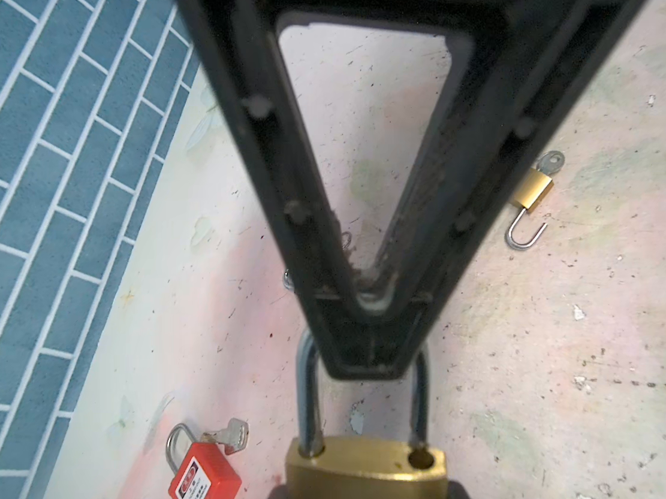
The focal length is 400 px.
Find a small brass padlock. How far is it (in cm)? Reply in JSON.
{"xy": [365, 486], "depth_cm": 8.4}
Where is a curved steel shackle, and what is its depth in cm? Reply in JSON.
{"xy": [418, 434], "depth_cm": 8.9}
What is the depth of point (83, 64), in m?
0.52
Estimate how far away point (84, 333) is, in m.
0.51
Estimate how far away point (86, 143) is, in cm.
51.9
